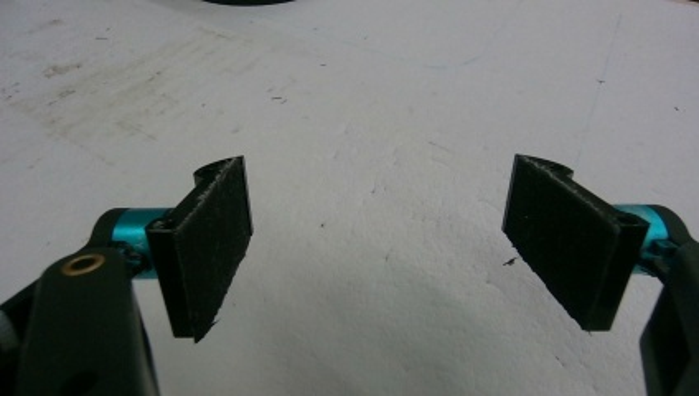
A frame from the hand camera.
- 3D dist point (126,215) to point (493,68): 215 millimetres.
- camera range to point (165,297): 71 millimetres.
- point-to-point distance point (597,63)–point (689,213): 121 millimetres.
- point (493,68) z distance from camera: 221 millimetres.
